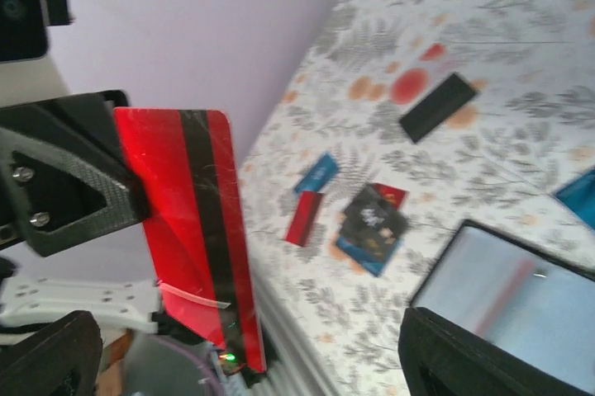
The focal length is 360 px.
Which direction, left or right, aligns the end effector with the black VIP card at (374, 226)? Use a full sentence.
Relative to the gripper, the black VIP card at (374, 226) is on the right.

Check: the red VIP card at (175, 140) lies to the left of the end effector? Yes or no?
Yes.

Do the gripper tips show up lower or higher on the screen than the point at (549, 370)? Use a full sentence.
In the photo, the gripper tips appear higher than the point at (549, 370).

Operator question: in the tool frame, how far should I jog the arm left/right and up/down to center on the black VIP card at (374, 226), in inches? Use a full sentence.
The alignment correction needed for the black VIP card at (374, 226) in the gripper's frame is 5.7 in right and 5.5 in down.

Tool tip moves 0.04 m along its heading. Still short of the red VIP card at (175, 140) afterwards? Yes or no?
No.

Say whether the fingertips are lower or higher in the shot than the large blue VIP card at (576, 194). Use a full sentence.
The fingertips are lower in the shot.

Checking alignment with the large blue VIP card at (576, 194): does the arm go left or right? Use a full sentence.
The large blue VIP card at (576, 194) lies to the gripper's right.

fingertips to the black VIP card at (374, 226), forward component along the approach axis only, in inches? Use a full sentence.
Along the tool axis, the black VIP card at (374, 226) sits beyond the tool tip by 12.1 in.

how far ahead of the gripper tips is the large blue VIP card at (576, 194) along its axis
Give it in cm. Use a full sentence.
In the gripper's forward direction, the gap from the tips to the large blue VIP card at (576, 194) measures 19.8 cm.

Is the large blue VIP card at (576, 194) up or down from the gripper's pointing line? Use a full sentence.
In the gripper's frame, the vertical direction toward the large blue VIP card at (576, 194) is down.

